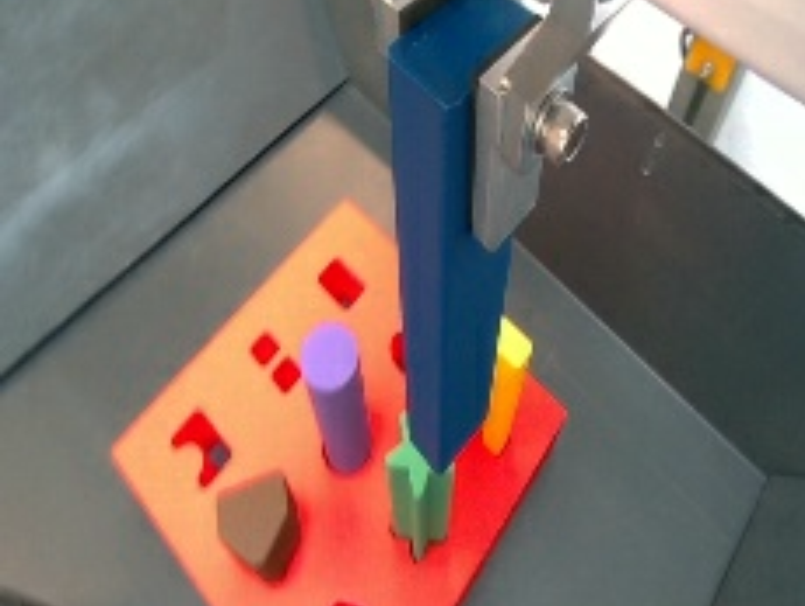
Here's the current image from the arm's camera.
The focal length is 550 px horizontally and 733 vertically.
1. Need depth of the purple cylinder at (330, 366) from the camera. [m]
0.297 m.
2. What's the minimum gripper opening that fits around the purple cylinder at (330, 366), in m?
0.027 m.
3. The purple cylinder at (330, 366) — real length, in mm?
92 mm.
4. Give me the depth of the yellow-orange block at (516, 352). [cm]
30.3 cm.
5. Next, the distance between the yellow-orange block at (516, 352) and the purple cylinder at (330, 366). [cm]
10.2 cm.
